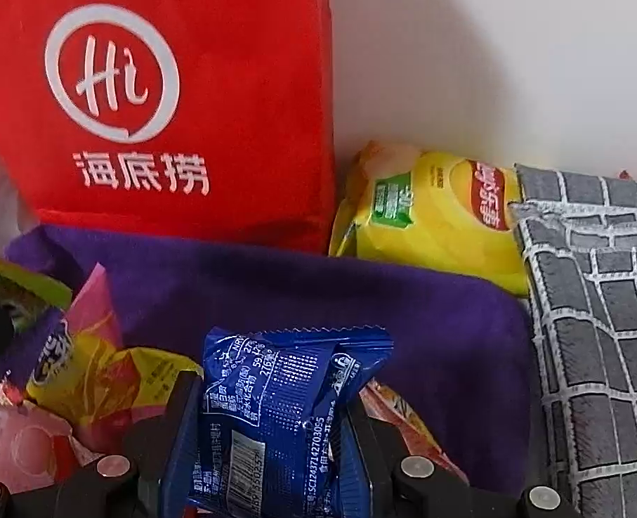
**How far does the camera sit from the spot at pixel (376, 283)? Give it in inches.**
10.3 in

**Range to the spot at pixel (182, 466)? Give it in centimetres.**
8.2 cm

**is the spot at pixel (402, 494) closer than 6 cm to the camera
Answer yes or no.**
No

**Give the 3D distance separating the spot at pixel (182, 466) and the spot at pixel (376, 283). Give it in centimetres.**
19.4 cm

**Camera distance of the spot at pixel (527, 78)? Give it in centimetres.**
28.0 cm

